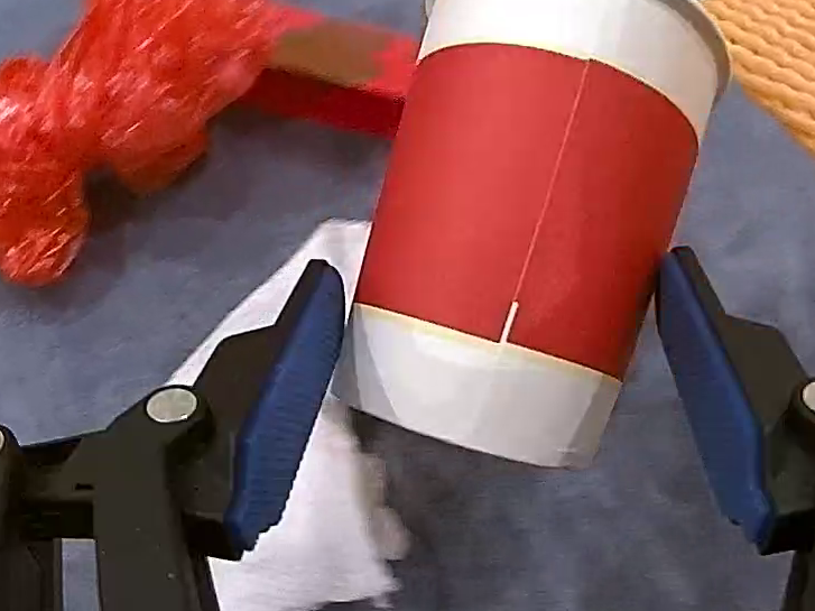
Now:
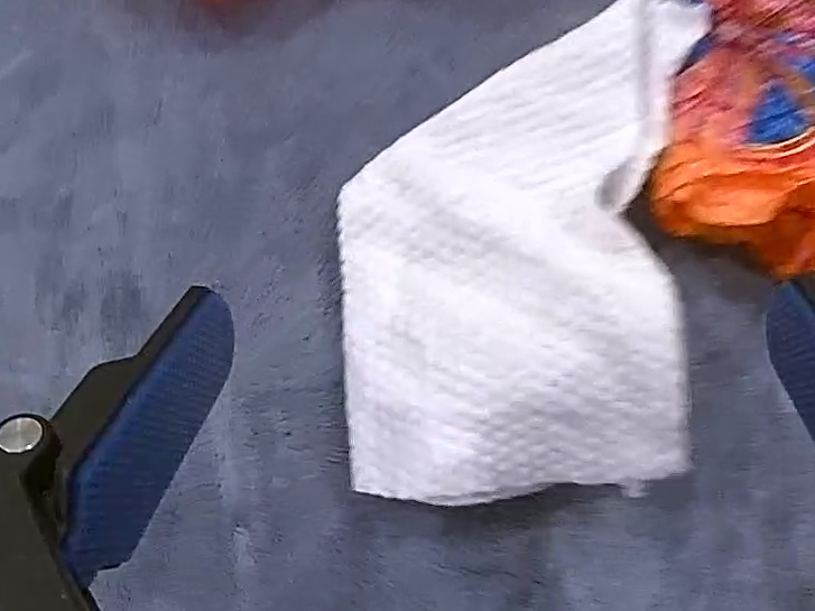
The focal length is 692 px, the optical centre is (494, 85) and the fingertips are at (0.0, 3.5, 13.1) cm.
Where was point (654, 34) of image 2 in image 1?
[344, 253]
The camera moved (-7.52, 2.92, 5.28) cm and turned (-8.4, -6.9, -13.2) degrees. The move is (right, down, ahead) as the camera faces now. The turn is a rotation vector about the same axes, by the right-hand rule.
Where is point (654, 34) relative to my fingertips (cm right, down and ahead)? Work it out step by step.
In image 1: (344, 253)
Lens distortion: small
With the camera's turn undone = (344, 253) rotated by (8.4, 6.9, 13.2) degrees = (410, 120)
Disparity in x = 410 − 654 = -244 px
Pixels from centre = 410 − 494 = -84 px
Depth = (focal length × move right − pixels from centre × move ahead) / disparity = (692 × (-7.52) − (-84) × 5.28) / (-244) = (-5203.84 − (-443.52)) / (-244) = -4760.32 / (-244) = 19.5 cm
Right of the camera = (x − centre x) × depth / focal length = (654 − 494) × 19.5 / 692 = 4.5 cm
Down from the camera = (y − centre y) × depth / focal length = (34 − 85) × 19.5 / 692 = -1.4 cm
From the fingertips = (right, down, depth) − fingertips = (4.5, -1.4, 19.5) − (0.0, 3.5, 13.1) = (4.5, -4.9, 6.4) cm
Between the fingers? no
